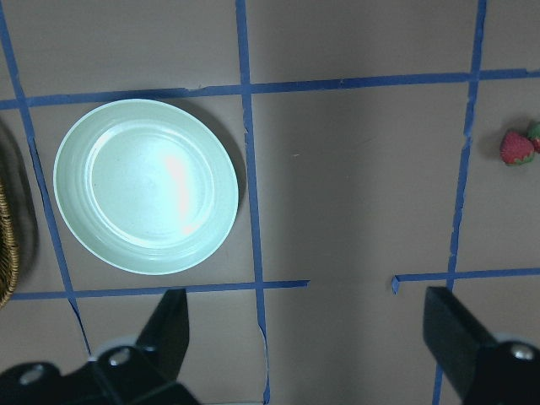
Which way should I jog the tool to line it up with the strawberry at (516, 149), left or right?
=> right
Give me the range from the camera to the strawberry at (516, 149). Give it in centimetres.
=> 41.0
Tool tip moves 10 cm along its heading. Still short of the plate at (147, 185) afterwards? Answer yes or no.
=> yes
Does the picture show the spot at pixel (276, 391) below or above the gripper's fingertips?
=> below
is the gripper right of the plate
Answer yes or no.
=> yes
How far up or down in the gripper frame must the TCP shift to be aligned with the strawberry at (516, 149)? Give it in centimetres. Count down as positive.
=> -3.9
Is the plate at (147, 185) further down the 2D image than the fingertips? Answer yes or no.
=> no
